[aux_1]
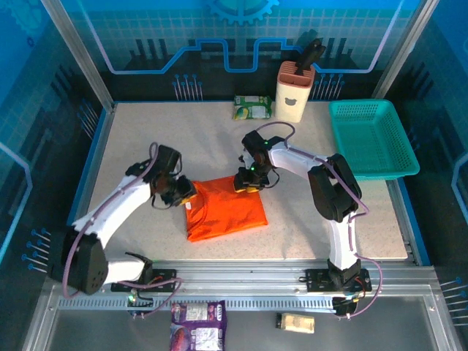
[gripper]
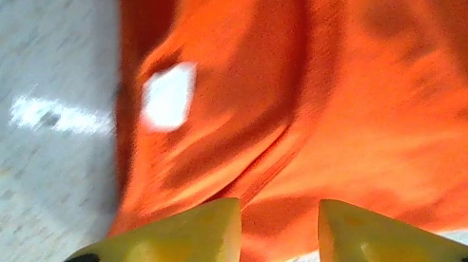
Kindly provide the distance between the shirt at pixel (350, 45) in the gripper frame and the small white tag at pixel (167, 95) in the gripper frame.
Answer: Roughly 3.1 inches
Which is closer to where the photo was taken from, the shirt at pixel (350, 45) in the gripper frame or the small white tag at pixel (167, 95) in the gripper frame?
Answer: The small white tag
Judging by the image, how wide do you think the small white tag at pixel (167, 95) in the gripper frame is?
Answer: Roughly 0.7 inches
